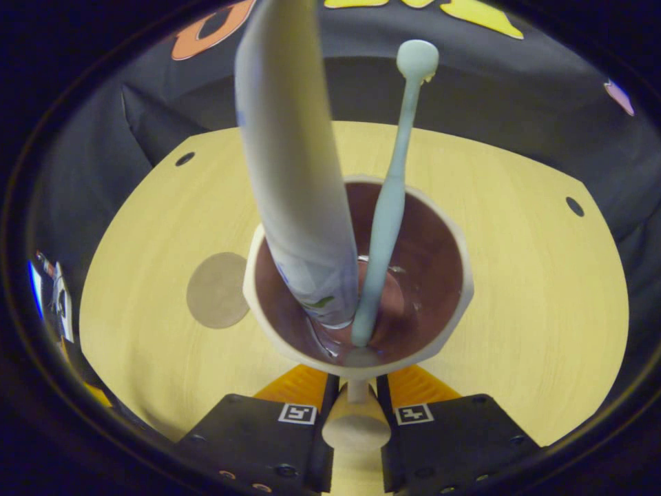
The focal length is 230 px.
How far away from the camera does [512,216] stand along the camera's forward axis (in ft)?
0.687

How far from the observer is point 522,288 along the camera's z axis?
16.5 centimetres

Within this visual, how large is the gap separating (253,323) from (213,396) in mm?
111

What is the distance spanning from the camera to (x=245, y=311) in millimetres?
194

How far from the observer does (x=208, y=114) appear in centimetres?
38.2

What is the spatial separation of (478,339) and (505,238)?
0.136 m

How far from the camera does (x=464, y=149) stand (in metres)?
0.282

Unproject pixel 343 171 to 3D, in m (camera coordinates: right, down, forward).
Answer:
(0.014, -0.113, 0.271)

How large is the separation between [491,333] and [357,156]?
296 millimetres

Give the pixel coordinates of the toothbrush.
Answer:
(390,200)

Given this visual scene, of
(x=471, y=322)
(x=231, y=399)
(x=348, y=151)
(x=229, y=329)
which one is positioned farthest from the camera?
(x=348, y=151)

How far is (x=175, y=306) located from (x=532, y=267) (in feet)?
1.375

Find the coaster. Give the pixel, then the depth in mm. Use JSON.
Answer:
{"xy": [216, 288], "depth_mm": 208}

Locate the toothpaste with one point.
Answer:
[294,165]

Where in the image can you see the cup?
[356,275]

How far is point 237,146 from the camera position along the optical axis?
1.123ft

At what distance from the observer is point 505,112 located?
0.726 ft

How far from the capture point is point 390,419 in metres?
0.056

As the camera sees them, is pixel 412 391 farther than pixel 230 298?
No

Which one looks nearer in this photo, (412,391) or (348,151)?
(412,391)

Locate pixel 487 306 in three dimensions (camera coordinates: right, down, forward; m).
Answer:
(0.148, 0.064, 0.166)
